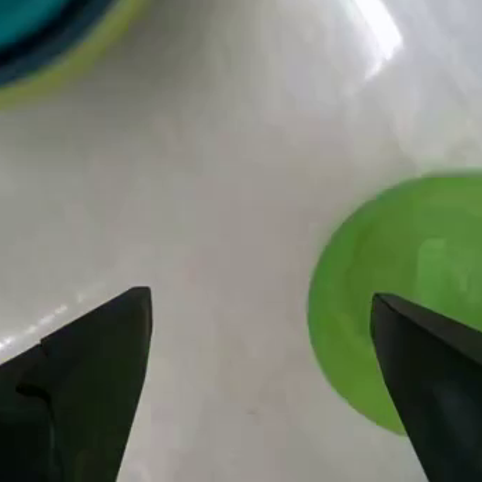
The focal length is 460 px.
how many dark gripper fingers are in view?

two

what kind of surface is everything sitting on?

a glossy, pale off-white surface

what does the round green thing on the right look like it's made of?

It looks like smooth, shiny plastic.

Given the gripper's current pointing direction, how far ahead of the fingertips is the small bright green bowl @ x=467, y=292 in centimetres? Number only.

8.7

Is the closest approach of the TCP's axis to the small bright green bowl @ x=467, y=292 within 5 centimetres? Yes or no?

no

